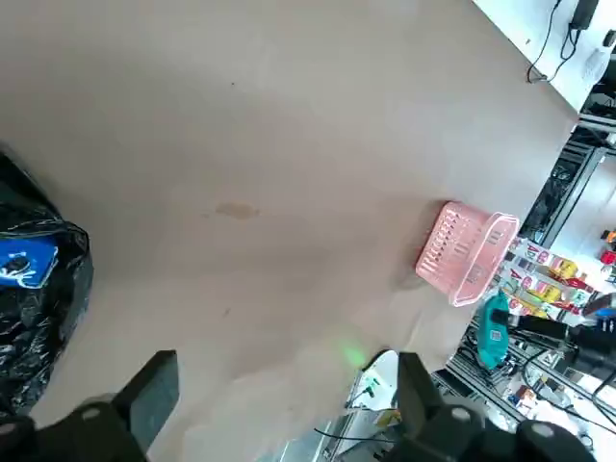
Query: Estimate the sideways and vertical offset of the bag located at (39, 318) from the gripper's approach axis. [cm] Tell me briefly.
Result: The gripper should go 32.8cm to the left and 8.7cm down.
